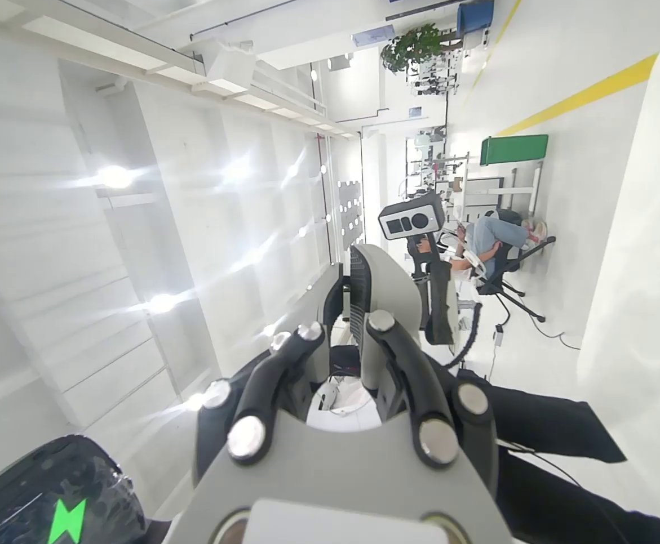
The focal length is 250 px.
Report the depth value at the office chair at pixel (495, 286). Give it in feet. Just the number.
6.9

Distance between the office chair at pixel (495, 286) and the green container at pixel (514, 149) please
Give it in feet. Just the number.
4.0

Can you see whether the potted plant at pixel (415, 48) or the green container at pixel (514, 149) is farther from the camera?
potted plant

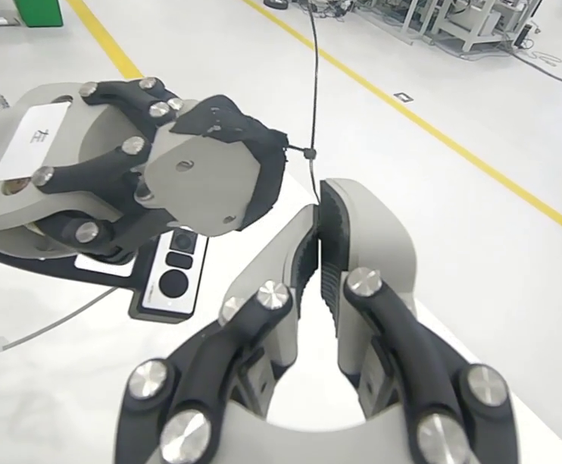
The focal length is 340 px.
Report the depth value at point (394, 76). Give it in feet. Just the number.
8.5

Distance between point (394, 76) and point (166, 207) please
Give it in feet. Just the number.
9.6

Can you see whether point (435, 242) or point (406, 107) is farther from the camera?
point (406, 107)

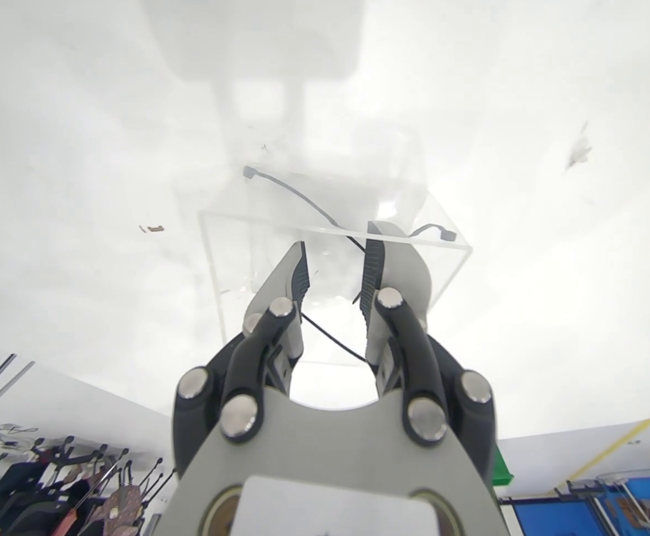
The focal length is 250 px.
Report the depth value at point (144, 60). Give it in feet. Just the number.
0.3

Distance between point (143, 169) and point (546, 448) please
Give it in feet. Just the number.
14.1

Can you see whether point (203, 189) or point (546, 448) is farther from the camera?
point (546, 448)

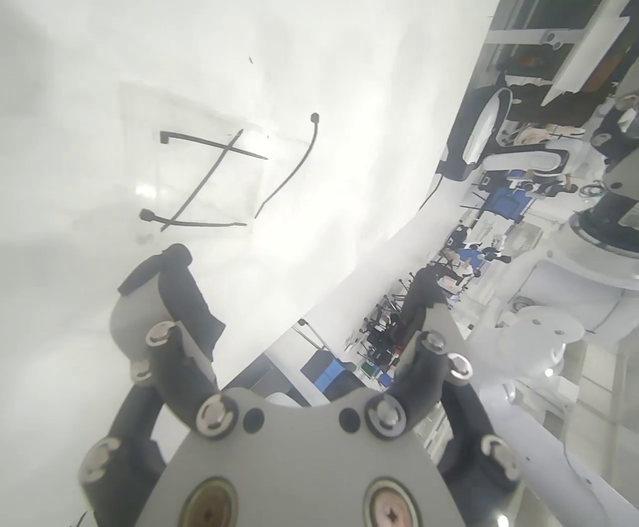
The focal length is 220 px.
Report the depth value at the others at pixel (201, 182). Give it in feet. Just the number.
0.5

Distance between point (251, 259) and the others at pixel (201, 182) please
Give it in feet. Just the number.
0.3

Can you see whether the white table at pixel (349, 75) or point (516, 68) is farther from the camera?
point (516, 68)

